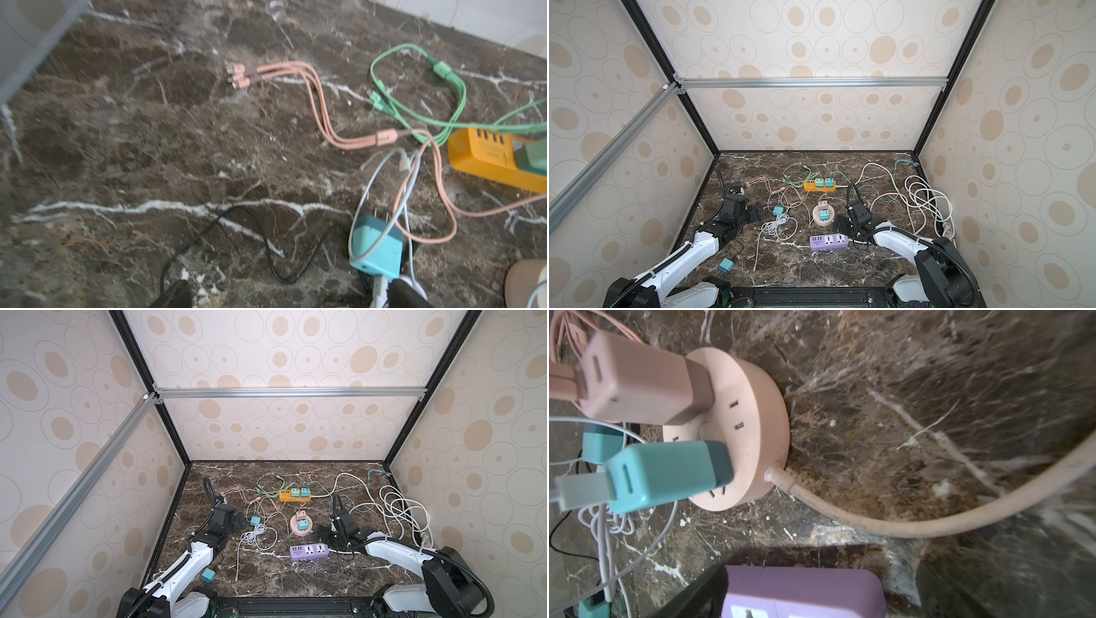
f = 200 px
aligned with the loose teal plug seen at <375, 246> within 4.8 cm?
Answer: no
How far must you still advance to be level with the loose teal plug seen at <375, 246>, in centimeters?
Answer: 7.5 cm
